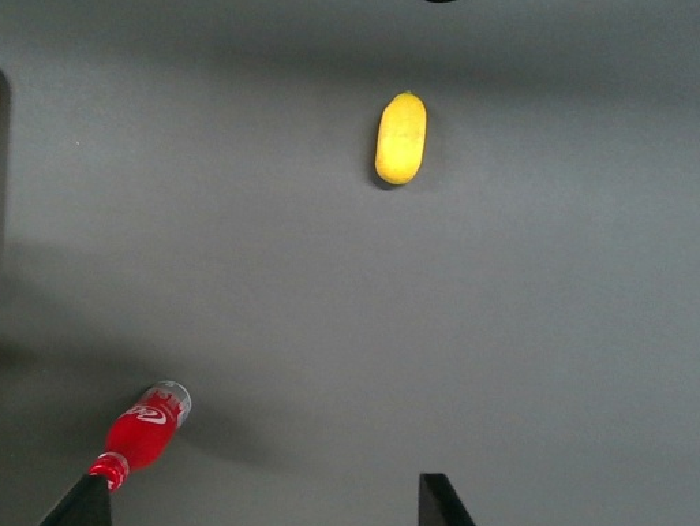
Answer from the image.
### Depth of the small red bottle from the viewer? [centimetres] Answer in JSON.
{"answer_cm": 47.5}

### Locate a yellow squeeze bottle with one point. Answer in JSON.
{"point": null}

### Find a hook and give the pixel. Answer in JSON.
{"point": null}

